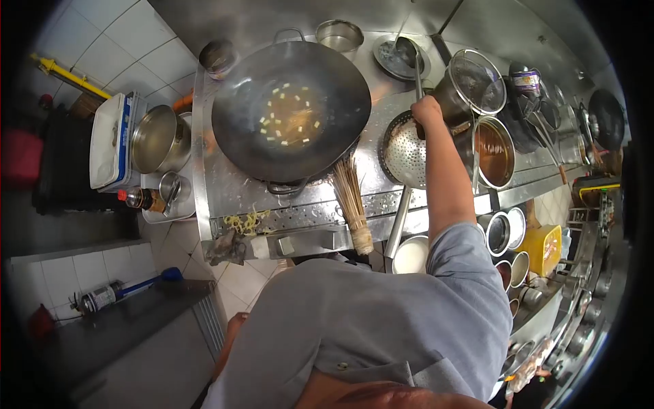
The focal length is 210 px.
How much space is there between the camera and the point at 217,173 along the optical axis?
2.278ft

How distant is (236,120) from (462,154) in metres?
0.69

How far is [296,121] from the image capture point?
1.991 ft

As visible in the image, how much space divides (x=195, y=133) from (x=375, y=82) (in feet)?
2.33

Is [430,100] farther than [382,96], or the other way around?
[382,96]

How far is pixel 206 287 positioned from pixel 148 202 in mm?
982

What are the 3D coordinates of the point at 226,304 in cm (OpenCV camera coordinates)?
(-71.6, 86.5, 135.8)

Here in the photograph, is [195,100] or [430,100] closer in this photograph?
[430,100]

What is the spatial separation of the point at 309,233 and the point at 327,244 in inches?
2.56

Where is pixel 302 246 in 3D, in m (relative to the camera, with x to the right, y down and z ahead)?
(-0.047, 0.161, 0.633)

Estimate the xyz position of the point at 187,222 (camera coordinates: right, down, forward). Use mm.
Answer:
(-994, 218, 1363)

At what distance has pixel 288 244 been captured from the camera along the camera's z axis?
0.63 meters

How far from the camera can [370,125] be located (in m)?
0.68

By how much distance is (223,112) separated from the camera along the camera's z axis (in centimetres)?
52.8

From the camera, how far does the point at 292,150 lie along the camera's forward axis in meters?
0.61

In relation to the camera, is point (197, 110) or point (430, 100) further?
point (197, 110)

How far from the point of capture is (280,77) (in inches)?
23.46

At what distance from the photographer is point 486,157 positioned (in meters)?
0.44

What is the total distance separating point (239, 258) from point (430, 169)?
0.61m

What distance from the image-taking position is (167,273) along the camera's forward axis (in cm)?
131.3

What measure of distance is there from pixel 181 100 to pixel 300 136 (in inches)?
37.20
